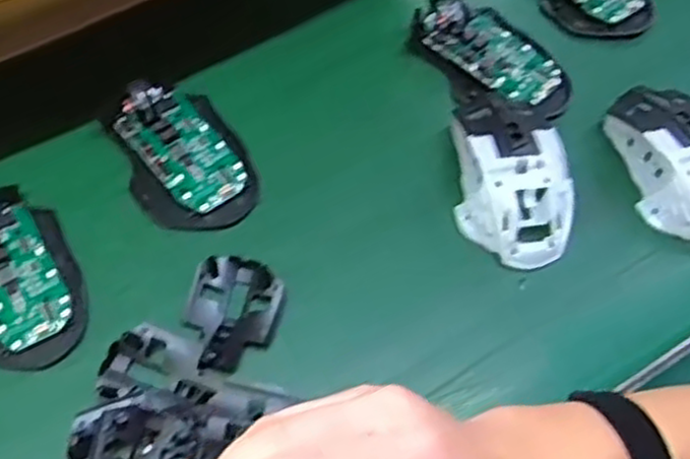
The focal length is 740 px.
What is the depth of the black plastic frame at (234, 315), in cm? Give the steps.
Edge pixels: (231, 255), (231, 374)
Real size: about 6.7 cm
Size in pixels = 374 - 255 = 119 px
Distance from the camera = focal length * real size / size in pixels = 740 * 6.7 / 119 = 41.7 cm
